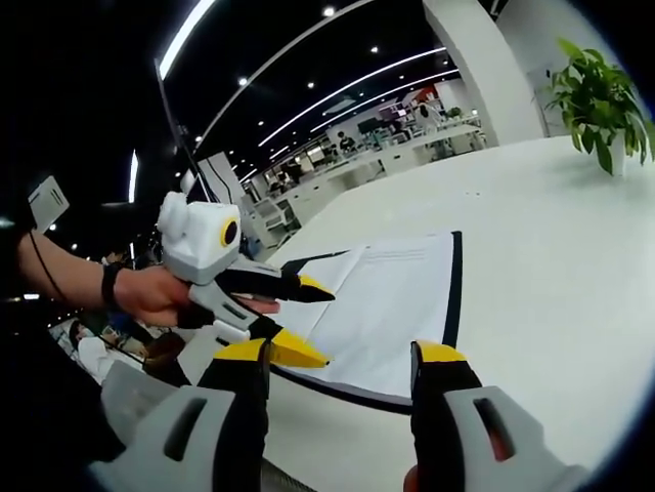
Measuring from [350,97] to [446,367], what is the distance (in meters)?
6.495

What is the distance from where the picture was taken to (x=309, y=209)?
2948 mm

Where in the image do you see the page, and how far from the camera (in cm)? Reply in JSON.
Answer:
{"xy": [399, 297], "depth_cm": 28.1}

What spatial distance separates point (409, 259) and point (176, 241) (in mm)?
328

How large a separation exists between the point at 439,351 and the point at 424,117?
454.6cm

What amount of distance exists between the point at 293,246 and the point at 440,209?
20.11 inches

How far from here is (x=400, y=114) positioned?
4160 mm

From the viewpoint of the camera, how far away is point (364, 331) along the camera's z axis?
0.255m

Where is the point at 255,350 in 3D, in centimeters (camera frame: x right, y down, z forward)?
(-3.9, 4.8, 9.2)

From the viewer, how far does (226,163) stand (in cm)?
437.4

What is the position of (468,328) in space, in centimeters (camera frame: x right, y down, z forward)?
(14.4, 8.4, 19.3)

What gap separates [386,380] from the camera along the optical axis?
0.179 metres

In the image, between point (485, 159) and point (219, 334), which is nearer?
point (219, 334)

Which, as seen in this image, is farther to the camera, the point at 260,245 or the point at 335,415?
the point at 260,245

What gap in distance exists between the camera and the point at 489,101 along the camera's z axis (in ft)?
5.073

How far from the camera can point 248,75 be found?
2122mm

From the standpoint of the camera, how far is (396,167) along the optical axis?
2.241m

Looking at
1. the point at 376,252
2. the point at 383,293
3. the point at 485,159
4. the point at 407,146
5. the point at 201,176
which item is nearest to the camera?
the point at 383,293
